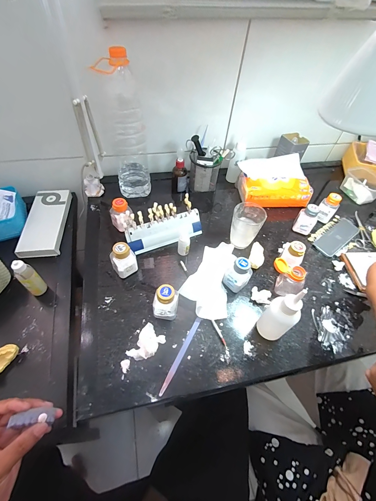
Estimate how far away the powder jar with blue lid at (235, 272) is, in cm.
46.3
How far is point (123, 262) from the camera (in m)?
0.449
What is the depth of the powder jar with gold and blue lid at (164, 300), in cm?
41.8
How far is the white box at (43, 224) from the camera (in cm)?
62.1
